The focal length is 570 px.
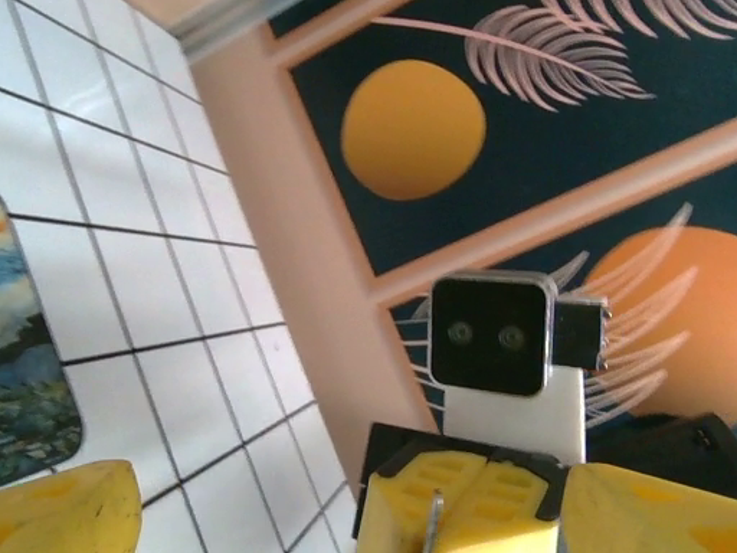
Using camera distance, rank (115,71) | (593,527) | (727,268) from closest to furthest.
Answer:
(593,527)
(115,71)
(727,268)

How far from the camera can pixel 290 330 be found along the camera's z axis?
0.733 metres

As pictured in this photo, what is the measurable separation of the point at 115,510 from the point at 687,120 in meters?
0.719

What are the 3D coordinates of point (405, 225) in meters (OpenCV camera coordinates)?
(0.046, -0.065, 0.726)

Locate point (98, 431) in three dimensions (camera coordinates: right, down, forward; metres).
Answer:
(-0.168, 0.096, 0.344)

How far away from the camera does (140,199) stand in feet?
1.623

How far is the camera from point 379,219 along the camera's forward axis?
734 millimetres

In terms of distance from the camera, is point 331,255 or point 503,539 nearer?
point 503,539

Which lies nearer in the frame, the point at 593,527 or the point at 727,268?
the point at 593,527

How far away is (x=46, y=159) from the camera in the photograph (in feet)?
1.311

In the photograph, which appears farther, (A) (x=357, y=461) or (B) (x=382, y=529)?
(A) (x=357, y=461)

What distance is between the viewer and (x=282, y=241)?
745 millimetres

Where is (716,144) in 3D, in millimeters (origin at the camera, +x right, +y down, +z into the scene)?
(382, -145, 640)

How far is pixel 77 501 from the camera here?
7.3cm

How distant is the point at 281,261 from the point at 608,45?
1.535 feet

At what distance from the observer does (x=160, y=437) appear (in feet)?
1.294

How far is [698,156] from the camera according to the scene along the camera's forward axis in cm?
64.4

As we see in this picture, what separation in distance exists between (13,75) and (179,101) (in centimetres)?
26.4

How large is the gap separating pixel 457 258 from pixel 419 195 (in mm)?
93

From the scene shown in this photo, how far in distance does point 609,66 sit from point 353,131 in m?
0.312

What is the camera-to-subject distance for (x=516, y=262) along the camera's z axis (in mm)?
693

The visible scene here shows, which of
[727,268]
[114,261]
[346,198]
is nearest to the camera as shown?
[114,261]

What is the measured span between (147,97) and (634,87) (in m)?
0.541
